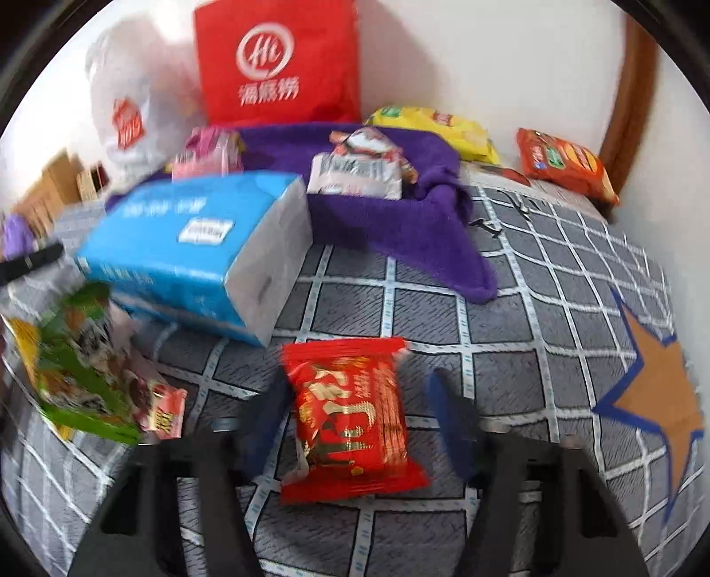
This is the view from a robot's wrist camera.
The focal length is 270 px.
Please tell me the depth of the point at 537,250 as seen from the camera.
In this image, the depth of the point at 537,250 is roughly 18.3 cm.
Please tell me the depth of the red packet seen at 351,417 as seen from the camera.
In this image, the depth of the red packet seen at 351,417 is roughly 9.0 cm.
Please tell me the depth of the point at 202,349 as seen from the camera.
In this image, the depth of the point at 202,349 is roughly 12.7 cm.
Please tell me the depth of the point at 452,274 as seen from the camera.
In this image, the depth of the point at 452,274 is roughly 15.6 cm.
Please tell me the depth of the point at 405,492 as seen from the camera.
In this image, the depth of the point at 405,492 is roughly 9.0 cm.
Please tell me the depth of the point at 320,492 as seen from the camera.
In this image, the depth of the point at 320,492 is roughly 7.8 cm.
